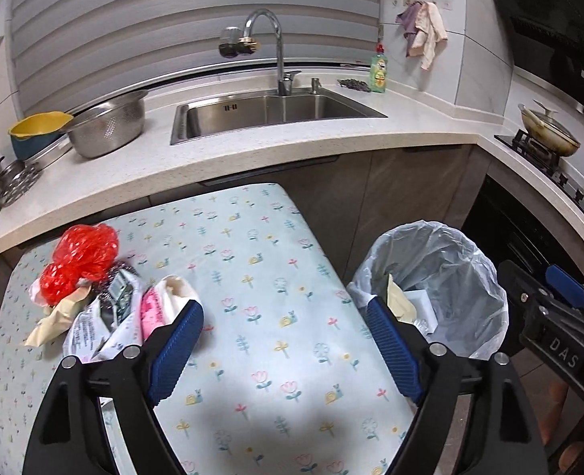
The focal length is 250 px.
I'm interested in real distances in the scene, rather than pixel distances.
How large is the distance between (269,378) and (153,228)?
0.30 meters

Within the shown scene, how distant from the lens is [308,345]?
0.24 metres

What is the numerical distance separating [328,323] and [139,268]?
26.9 cm

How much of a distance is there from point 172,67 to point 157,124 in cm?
33.2

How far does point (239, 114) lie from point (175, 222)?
598 millimetres

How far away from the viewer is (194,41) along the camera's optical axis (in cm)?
64.5

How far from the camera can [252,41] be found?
1.586 feet

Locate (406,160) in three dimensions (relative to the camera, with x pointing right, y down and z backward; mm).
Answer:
(317, -210, -602)

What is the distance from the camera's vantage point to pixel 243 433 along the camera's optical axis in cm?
17.1

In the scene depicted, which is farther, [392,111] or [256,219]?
[392,111]

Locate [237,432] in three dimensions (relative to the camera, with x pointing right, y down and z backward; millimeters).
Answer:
(-48, 181, -171)

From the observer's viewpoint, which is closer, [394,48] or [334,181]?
[334,181]

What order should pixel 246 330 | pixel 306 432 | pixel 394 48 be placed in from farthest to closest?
pixel 394 48, pixel 246 330, pixel 306 432

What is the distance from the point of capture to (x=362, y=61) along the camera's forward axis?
93.4 centimetres

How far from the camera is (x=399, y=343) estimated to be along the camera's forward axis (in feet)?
0.26

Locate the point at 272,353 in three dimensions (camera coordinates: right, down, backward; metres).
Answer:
(-0.019, 0.119, -0.233)

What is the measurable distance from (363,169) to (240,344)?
48.7 cm

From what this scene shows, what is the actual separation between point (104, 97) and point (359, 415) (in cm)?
113.7

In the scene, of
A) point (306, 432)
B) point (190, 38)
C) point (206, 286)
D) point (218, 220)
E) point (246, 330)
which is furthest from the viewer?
point (190, 38)

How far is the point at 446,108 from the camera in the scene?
720 millimetres

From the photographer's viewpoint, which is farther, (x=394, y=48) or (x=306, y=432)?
(x=394, y=48)

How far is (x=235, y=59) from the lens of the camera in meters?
0.76

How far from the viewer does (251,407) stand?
191mm
